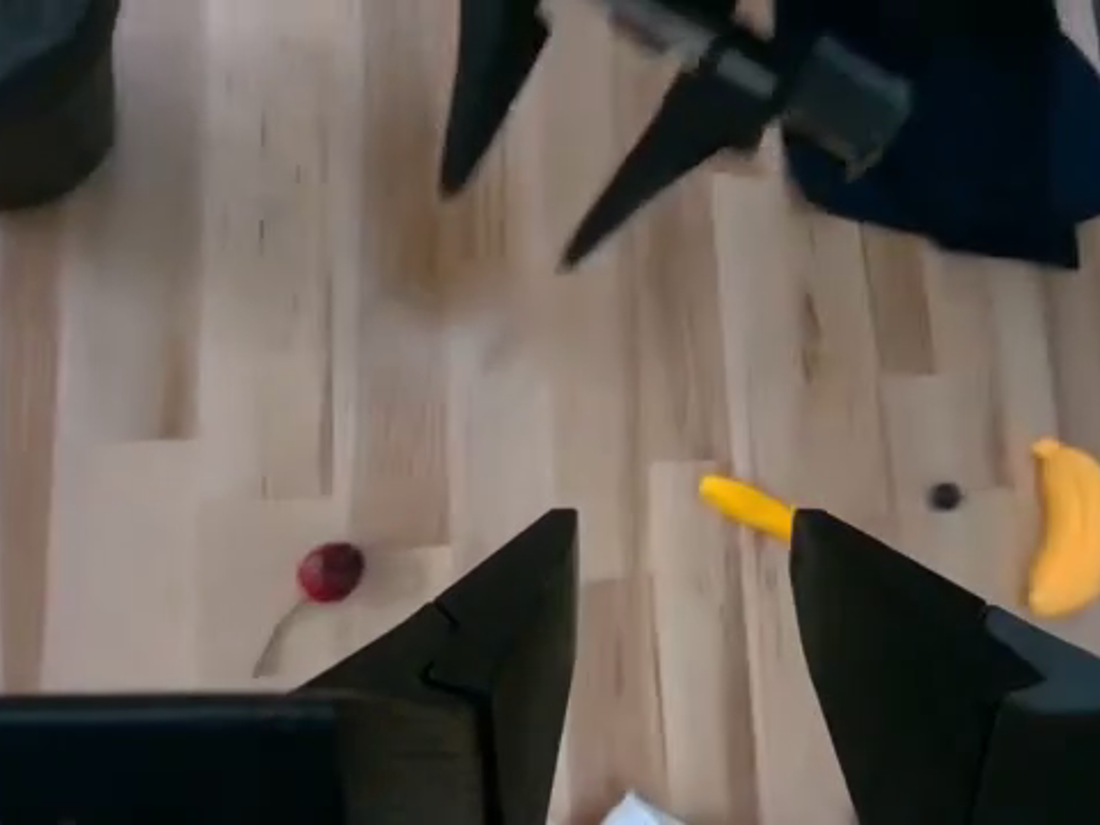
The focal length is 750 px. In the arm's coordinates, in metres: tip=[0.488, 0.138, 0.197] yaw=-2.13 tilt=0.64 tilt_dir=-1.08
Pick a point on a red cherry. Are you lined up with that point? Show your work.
Red cherry: at (333, 564)
Where the gripper would land if lowered straight down: (479, 560)
Error right in the picture ~ -0.056 m
Error up in the picture ~ -0.002 m
Picture right, in the arm's axes = (cos(yaw), sin(yaw)) = (cos(-2.13), sin(-2.13)) = (-0.531, -0.848)
Picture up, in the arm's axes = (-sin(yaw), cos(yaw)) = (0.848, -0.531)
Move = error right * picture right + error up * picture up = -0.056 * (-0.531, -0.848) + (-0.002) * (0.848, -0.531) = (0.028, 0.049) m
Goal = tip + move = (0.488, 0.138) + (0.028, 0.049) = (0.516, 0.187) m
Length of the move = sqrt(0.028**2 + 0.049**2) = 0.056 m
Lined up (within 0.02 m)? 0.056 >= 0.02, so no
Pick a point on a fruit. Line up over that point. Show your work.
Fruit: at (1075, 562)
Where the gripper would land if lowered straight down: (479, 560)
Error right in the picture ~ 0.311 m
Error up in the picture ~ -0.003 m
Picture right, in the arm's axes = (cos(yaw), sin(yaw)) = (cos(-2.13), sin(-2.13)) = (-0.531, -0.848)
Picture up, in the arm's axes = (-sin(yaw), cos(yaw)) = (0.848, -0.531)
Move = error right * picture right + error up * picture up = 0.311 * (-0.531, -0.848) + (-0.003) * (0.848, -0.531) = (-0.168, -0.262) m
Goal = tip + move = (0.488, 0.138) + (-0.168, -0.262) = (0.320, -0.124) m
Length of the move = sqrt((-0.168)**2 + (-0.262)**2) = 0.311 m
Lined up already (within 0.02 m)? 0.311 >= 0.02, so no
